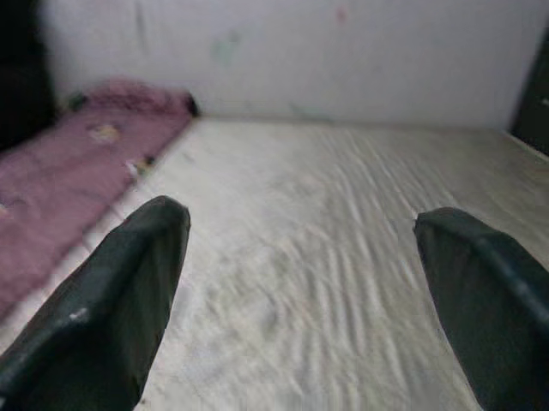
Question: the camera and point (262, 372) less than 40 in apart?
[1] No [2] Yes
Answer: 2

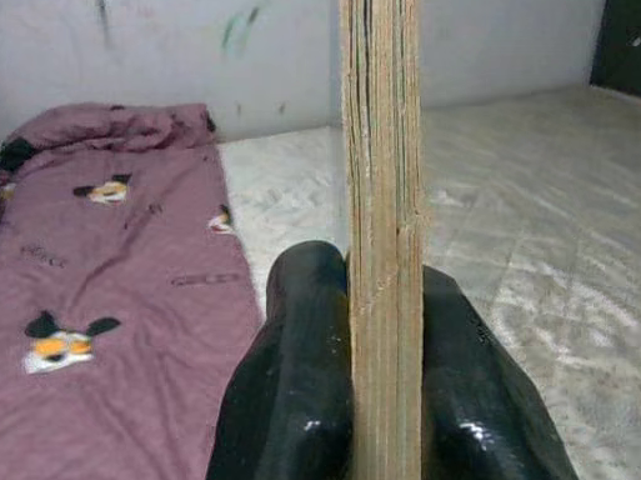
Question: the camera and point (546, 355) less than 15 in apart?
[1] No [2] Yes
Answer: 1

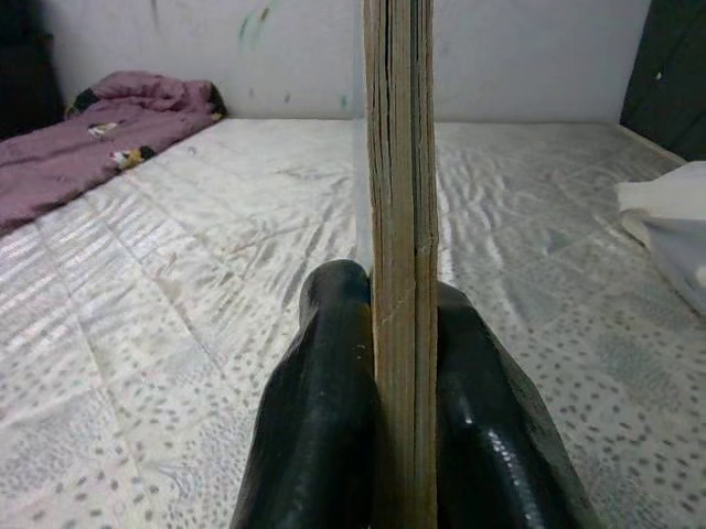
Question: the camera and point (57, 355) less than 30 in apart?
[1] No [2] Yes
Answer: 2

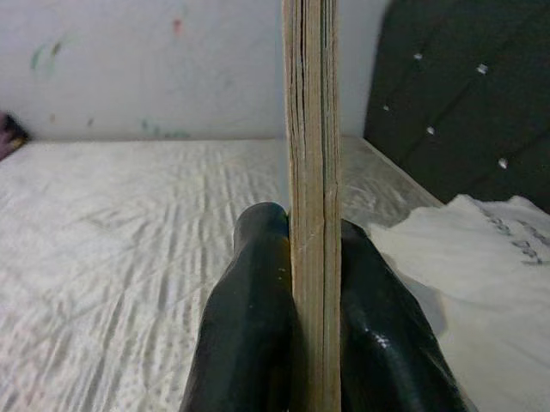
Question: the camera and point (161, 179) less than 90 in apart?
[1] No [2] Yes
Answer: 2

